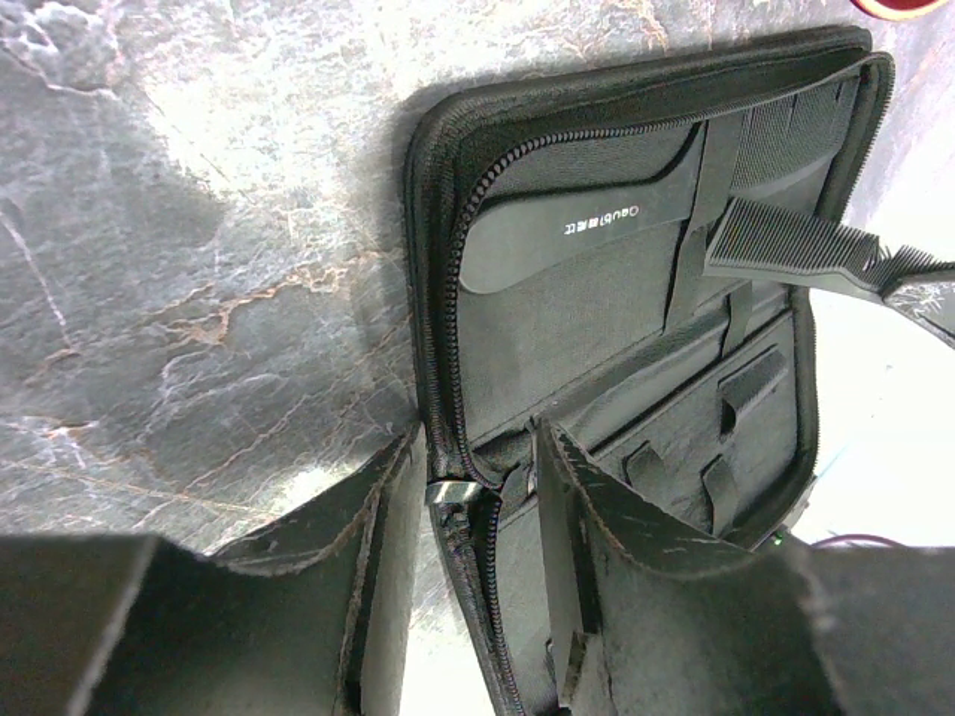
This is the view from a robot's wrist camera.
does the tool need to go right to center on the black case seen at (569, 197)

Yes.

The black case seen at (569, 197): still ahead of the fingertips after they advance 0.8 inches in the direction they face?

Yes.

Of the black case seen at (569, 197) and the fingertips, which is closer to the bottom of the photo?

The fingertips.

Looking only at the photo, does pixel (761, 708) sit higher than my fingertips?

No.

